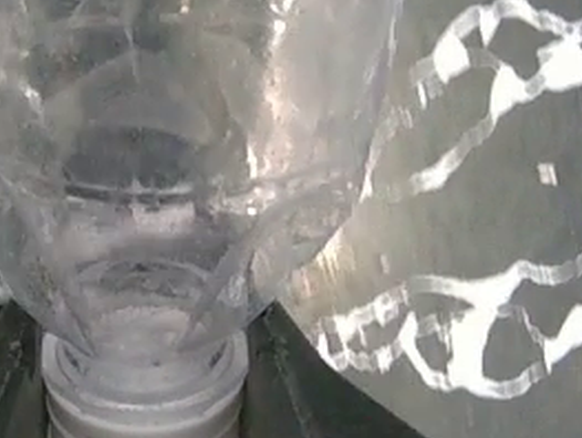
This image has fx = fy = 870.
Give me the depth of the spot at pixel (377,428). About 3.6 inches.
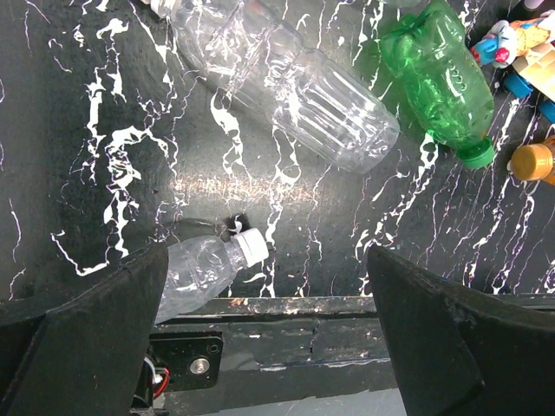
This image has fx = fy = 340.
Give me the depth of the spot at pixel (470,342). About 2.9 inches.
